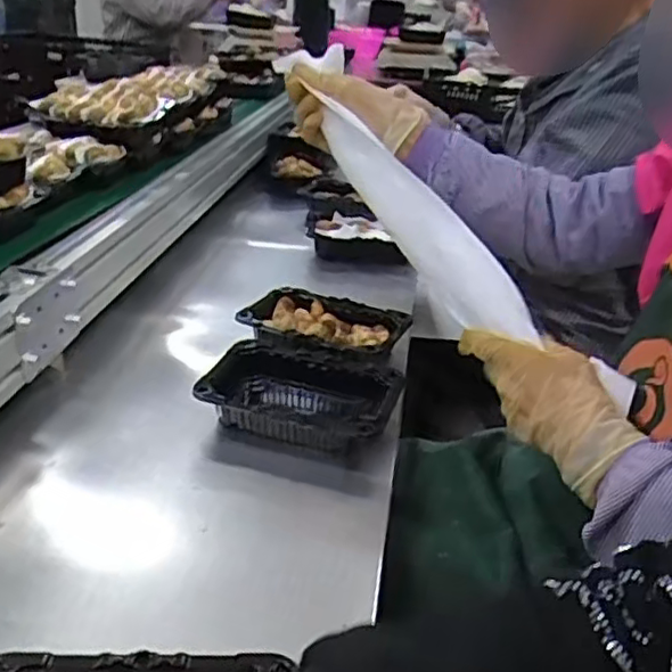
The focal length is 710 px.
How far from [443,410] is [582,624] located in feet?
3.010

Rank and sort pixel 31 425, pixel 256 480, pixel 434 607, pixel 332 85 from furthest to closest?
pixel 332 85, pixel 31 425, pixel 256 480, pixel 434 607

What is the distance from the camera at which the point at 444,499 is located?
0.665 m

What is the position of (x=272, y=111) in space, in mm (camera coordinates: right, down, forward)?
(-140, -499, 1573)

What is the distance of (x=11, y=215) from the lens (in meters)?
0.711

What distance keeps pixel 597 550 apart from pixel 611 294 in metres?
0.617

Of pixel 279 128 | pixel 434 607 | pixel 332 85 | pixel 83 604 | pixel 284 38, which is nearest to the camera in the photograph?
pixel 83 604

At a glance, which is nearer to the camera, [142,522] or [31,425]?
[142,522]

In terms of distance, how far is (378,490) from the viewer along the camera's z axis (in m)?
0.631

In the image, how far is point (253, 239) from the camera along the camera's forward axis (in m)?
1.241

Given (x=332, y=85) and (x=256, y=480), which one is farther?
(x=332, y=85)

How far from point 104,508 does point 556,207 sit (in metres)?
0.535

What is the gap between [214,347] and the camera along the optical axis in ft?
3.572

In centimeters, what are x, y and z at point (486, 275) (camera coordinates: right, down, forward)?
(14.4, -5.8, 67.6)

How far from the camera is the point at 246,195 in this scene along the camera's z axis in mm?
1389

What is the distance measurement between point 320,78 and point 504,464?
0.454m

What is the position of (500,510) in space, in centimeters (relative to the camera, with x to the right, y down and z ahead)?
(14.9, 15.8, 64.2)

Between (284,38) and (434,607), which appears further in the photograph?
(284,38)

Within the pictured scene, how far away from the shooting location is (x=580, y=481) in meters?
0.517

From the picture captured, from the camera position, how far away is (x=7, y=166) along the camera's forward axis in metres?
0.718

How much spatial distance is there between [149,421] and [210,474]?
11.3cm

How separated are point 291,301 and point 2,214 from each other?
13.43 inches

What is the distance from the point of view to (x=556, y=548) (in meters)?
0.596
